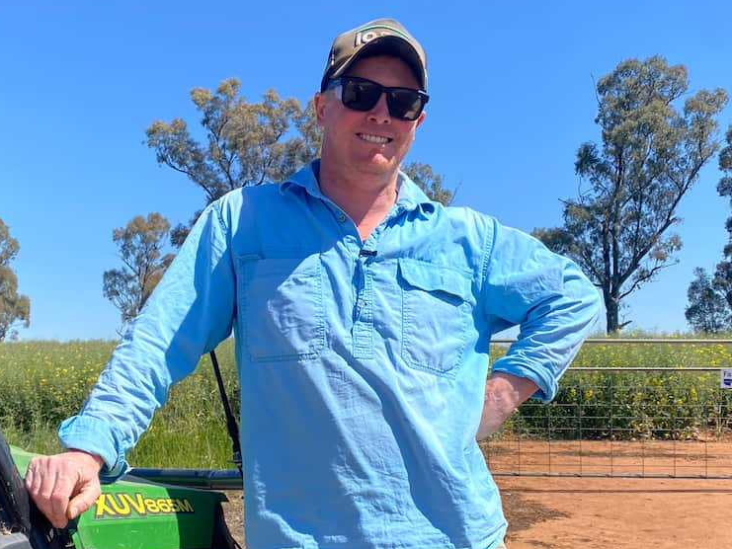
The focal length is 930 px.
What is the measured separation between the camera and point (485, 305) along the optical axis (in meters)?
2.36

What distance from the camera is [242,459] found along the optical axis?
2.20 meters

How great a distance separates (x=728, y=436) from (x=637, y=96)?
35490 mm

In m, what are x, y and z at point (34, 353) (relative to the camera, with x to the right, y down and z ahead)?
(-8.21, 1.96, 22.46)

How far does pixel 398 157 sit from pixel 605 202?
46396mm

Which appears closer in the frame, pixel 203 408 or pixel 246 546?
pixel 246 546

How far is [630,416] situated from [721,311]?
124ft

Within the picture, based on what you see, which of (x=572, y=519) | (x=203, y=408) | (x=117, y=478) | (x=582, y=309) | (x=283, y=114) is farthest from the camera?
(x=283, y=114)

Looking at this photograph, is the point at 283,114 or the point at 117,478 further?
the point at 283,114

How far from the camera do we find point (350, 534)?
6.63 feet

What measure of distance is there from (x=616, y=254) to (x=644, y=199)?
9.47ft

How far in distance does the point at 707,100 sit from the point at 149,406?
48.1 meters

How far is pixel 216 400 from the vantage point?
12.4 m

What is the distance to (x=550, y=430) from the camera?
12780mm

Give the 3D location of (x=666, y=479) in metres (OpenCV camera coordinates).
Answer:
(3.38, 2.32, 10.60)

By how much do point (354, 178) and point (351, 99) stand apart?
7.4 inches

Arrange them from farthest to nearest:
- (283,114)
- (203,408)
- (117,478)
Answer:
(283,114)
(203,408)
(117,478)

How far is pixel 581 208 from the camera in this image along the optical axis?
4735 cm

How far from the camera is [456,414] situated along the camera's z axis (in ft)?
7.15

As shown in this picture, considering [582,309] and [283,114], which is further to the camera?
[283,114]

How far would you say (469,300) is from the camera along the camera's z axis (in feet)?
7.50

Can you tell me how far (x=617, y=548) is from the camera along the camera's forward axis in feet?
24.3

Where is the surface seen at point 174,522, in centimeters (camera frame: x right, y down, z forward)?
(-43, 56, 203)
